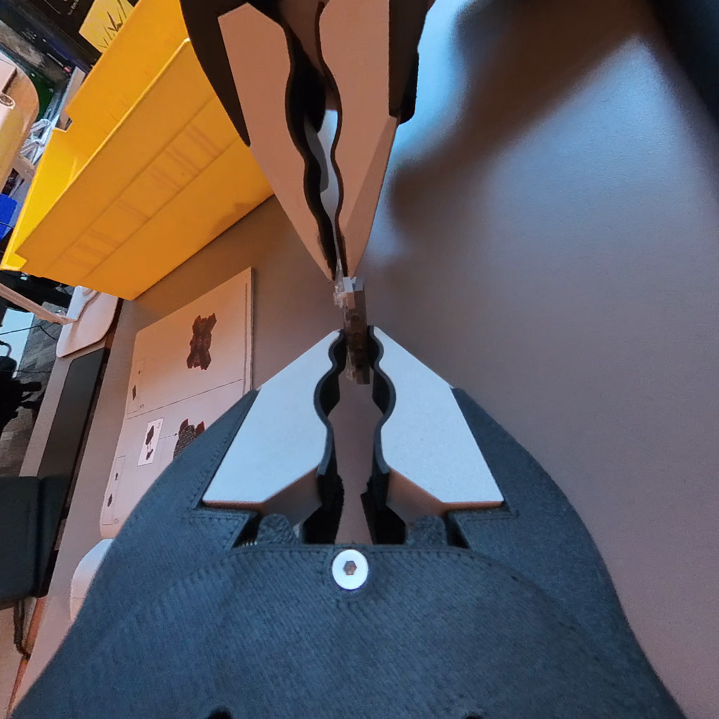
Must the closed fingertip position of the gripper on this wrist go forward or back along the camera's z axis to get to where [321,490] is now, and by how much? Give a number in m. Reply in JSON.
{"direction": "back", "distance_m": 0.080}

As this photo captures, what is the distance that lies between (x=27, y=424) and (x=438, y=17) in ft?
12.33

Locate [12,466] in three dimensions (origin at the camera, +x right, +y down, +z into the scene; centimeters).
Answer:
(-283.5, 87.1, 246.7)

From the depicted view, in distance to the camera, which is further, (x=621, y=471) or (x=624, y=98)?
(x=624, y=98)

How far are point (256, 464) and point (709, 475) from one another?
13.9cm

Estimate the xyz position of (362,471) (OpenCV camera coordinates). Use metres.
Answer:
(0.001, 0.058, 0.156)

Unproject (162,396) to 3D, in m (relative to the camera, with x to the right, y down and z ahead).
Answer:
(-0.175, 0.033, 0.269)

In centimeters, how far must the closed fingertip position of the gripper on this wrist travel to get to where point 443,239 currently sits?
7.3

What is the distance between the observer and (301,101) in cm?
12.8

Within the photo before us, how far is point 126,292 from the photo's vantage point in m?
0.34

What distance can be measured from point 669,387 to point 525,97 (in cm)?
16.6

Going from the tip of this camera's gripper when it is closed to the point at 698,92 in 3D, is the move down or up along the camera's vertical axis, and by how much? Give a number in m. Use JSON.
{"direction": "up", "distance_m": 0.096}

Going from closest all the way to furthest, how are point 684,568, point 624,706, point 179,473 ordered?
point 624,706 → point 179,473 → point 684,568

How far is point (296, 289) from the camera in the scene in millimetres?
220

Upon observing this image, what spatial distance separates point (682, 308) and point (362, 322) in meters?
0.12

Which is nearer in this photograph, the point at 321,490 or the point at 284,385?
the point at 321,490

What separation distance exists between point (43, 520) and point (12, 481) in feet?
0.19

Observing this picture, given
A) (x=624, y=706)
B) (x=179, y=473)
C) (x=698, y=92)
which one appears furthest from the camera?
(x=698, y=92)

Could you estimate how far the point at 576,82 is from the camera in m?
0.15

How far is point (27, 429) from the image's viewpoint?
8.226 ft

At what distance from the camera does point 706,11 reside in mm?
119

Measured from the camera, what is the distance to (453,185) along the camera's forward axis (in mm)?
175

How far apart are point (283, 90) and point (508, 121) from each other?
0.13m

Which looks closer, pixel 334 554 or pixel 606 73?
pixel 334 554

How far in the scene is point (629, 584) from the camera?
99 millimetres

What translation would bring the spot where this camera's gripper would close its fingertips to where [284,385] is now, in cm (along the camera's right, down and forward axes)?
(-2.4, 2.3, -5.5)

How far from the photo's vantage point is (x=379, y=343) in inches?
4.70
